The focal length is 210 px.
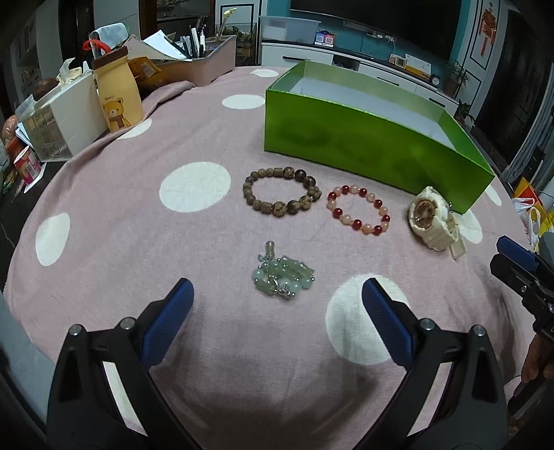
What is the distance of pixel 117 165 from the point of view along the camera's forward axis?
0.20 m

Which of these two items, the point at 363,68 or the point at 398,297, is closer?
the point at 398,297

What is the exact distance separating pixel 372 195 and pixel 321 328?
0.13 metres

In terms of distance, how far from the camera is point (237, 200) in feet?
0.60

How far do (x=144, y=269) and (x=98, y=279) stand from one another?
4.9 centimetres

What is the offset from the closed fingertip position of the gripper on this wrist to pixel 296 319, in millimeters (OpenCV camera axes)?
(13, 31, -3)

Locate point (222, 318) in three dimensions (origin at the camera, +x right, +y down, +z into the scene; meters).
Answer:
(-0.035, 0.064, 0.124)

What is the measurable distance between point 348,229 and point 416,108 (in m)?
0.30

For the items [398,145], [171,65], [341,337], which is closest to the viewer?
[341,337]

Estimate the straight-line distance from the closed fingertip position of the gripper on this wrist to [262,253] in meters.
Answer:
0.03

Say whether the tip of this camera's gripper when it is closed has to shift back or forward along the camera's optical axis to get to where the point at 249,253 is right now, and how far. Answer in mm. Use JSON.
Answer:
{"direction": "forward", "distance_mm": 24}

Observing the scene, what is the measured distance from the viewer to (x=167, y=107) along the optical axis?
0.983 ft

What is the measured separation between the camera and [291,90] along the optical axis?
0.26 metres

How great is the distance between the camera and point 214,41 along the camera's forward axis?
362 mm

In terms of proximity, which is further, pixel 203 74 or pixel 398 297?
pixel 203 74

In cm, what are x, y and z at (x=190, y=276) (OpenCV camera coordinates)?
(-6.2, 4.0, 13.9)

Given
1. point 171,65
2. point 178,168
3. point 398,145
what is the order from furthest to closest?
point 171,65, point 178,168, point 398,145

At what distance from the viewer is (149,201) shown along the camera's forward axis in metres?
0.18

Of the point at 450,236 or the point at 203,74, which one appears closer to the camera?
the point at 450,236

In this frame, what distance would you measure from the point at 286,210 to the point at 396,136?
0.13 metres

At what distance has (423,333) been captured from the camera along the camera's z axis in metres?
0.06

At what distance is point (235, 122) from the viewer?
0.27 m

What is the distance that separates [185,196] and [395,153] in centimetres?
20.7

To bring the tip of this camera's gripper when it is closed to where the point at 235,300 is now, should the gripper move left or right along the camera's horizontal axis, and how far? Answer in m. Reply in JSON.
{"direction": "left", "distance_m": 0.027}

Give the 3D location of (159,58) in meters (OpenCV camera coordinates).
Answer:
(-0.224, -0.308, 0.271)

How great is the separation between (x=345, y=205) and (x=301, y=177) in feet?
0.16

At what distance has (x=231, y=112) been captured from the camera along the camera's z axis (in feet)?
0.94
